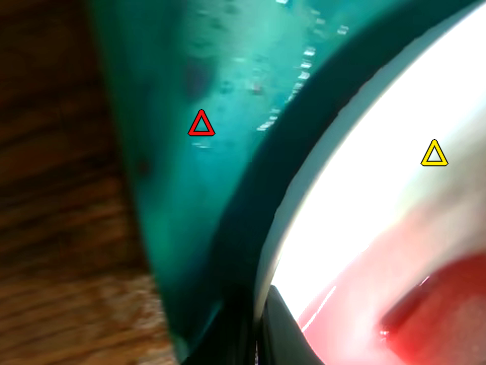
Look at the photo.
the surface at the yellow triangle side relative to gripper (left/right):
Right.
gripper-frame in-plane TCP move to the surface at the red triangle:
11 mm left; 52 mm up.
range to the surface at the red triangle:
75 mm.
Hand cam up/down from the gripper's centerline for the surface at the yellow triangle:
Up.
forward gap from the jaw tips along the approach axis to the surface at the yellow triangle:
21 mm.
